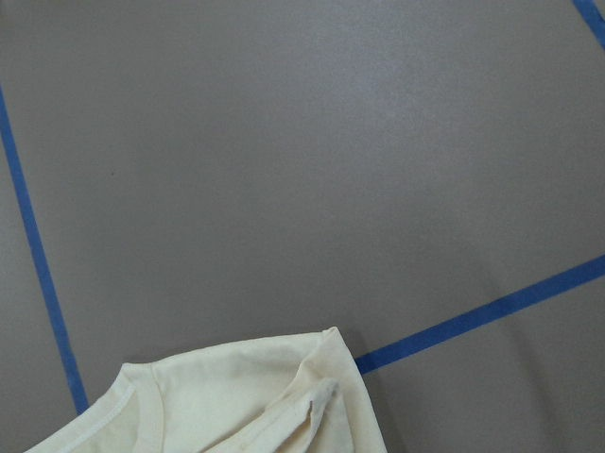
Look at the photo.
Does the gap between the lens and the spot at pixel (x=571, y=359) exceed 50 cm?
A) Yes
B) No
B)
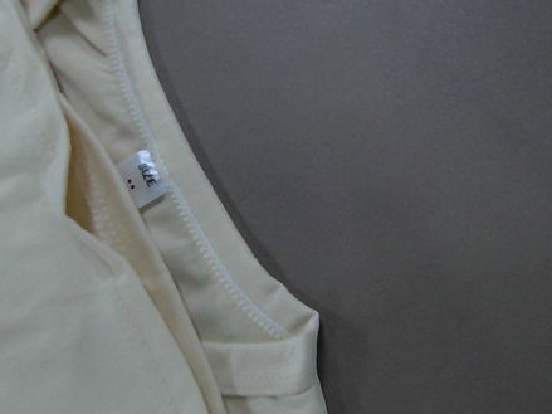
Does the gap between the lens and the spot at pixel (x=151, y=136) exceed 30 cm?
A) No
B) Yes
A)
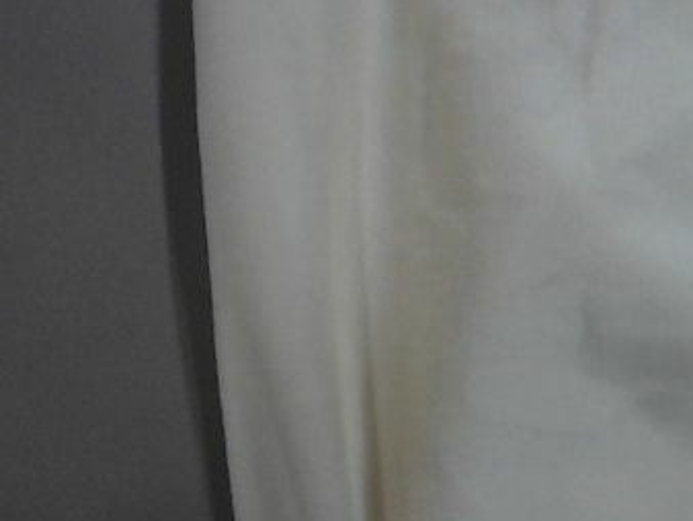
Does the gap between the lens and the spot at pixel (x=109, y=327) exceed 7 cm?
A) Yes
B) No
A)
